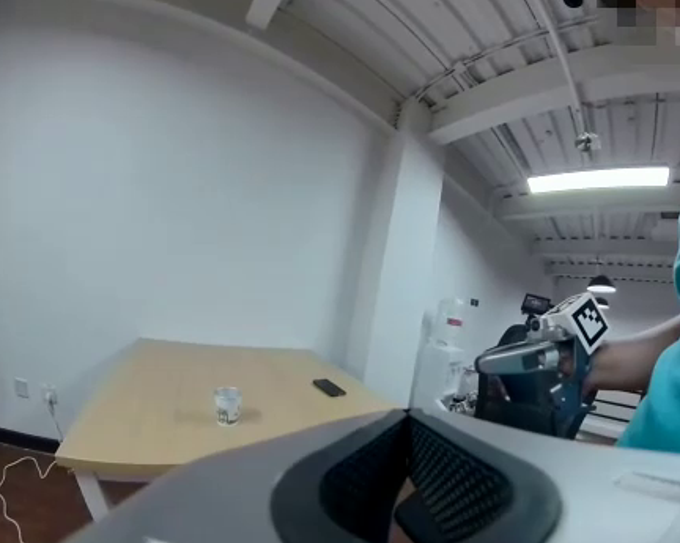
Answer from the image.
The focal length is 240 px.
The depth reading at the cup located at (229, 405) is 54 cm.
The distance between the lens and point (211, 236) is 130 cm.
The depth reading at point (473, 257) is 264 cm.
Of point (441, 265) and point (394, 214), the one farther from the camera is point (441, 265).
